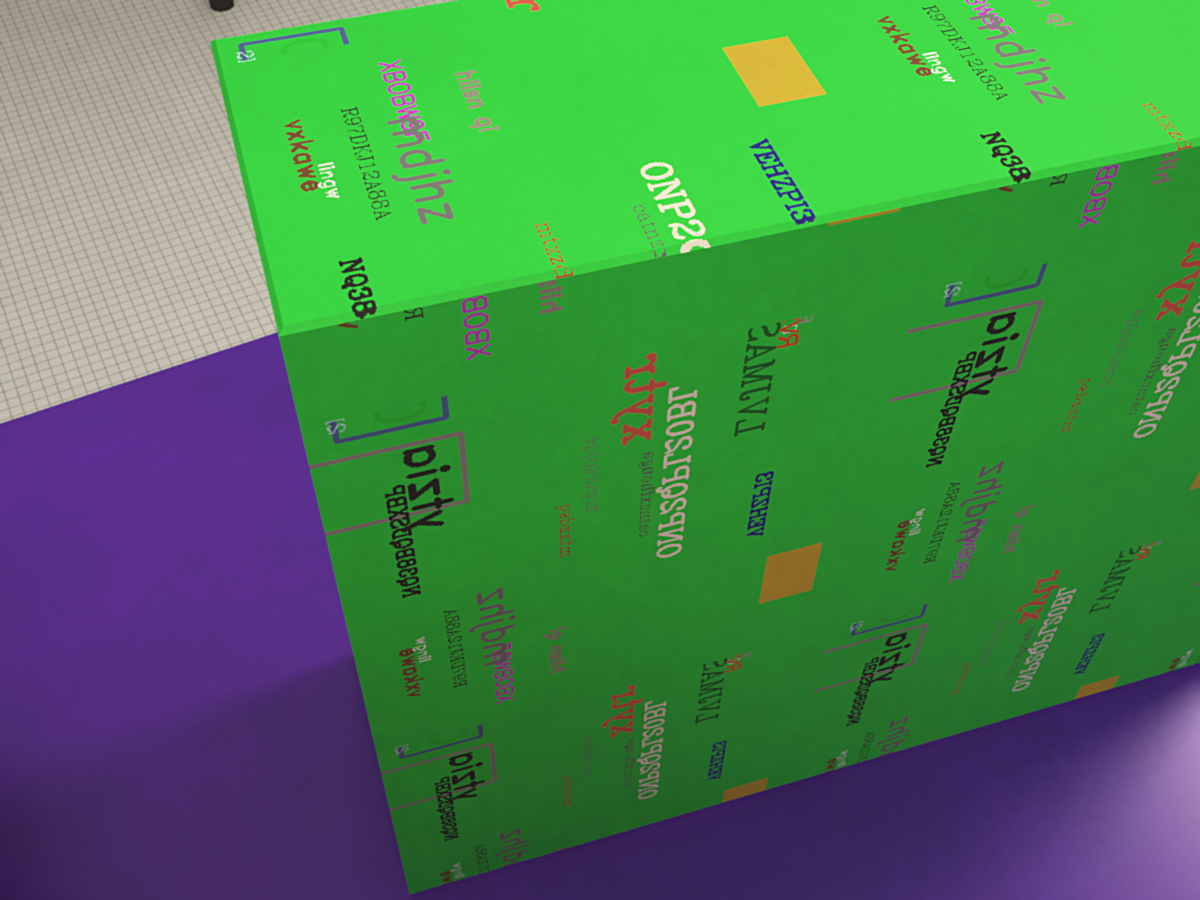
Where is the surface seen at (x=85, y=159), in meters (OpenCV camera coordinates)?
(-0.529, -0.299, 1.432)

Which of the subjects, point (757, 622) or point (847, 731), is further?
point (847, 731)

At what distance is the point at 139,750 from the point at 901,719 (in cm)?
16.7

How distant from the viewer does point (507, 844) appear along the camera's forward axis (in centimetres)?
28.4

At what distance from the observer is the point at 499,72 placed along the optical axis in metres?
0.19

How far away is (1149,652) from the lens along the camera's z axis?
1.023ft

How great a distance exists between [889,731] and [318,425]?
0.17m

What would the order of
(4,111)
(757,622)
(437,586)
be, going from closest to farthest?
(437,586) → (757,622) → (4,111)

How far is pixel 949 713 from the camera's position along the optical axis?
0.994 ft

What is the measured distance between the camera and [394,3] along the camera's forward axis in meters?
1.62

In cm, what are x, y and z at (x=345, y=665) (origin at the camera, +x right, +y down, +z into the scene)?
(-5.9, 5.0, 32.3)

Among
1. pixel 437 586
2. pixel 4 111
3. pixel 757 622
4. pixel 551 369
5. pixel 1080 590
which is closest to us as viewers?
pixel 551 369

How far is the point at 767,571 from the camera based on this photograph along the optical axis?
9.22 inches

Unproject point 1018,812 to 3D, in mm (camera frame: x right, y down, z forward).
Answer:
(91, 79, 302)

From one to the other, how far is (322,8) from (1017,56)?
1534mm

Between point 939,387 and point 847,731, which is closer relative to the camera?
point 939,387

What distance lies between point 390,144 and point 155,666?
0.18 metres

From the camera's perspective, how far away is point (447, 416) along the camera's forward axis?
18.0 centimetres

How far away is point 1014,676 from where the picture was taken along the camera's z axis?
0.30 meters

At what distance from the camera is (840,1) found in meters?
0.20

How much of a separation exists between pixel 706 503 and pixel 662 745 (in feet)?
0.25

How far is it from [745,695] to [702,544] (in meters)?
0.06

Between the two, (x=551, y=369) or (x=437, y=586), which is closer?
(x=551, y=369)
